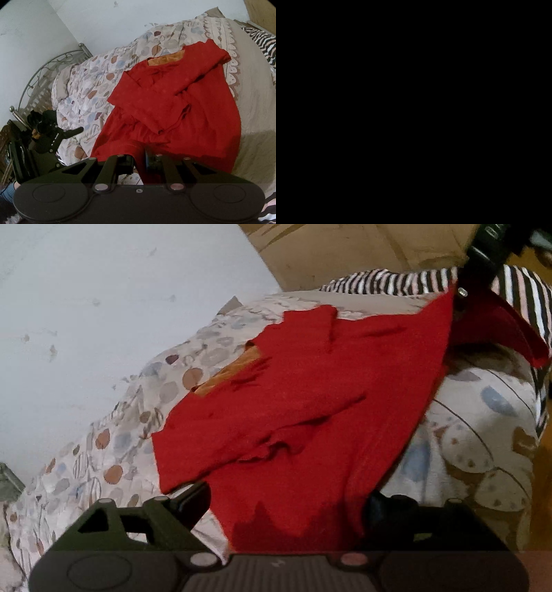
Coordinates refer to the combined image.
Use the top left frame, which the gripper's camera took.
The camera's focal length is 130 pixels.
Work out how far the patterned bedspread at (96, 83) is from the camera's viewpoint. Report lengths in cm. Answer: 70.9 centimeters
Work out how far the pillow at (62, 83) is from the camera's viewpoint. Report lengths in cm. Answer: 97.2 centimeters
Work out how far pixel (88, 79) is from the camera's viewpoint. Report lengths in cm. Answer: 76.6 centimeters
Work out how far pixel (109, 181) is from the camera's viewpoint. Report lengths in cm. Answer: 6.1 centimeters
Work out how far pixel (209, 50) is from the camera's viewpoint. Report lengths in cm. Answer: 31.7 centimeters
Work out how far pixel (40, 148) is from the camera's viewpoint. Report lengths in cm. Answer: 21.1 centimeters
